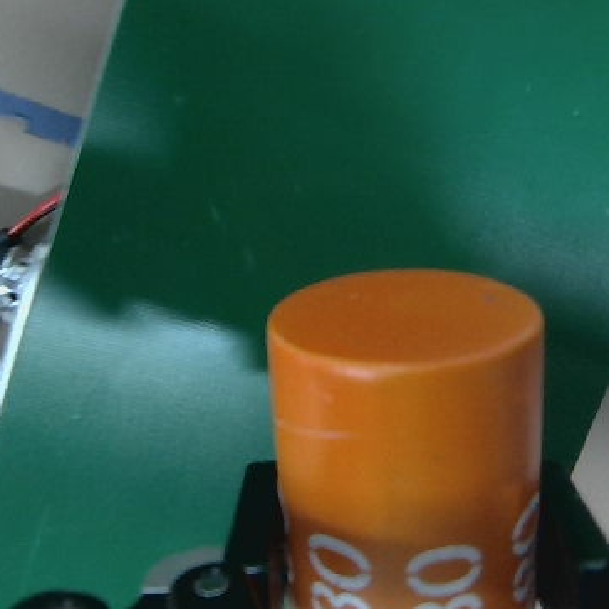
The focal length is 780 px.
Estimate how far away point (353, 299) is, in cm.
13.8
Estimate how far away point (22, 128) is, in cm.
24.4
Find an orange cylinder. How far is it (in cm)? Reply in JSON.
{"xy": [406, 371], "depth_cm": 11.2}
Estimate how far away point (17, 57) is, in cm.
24.0
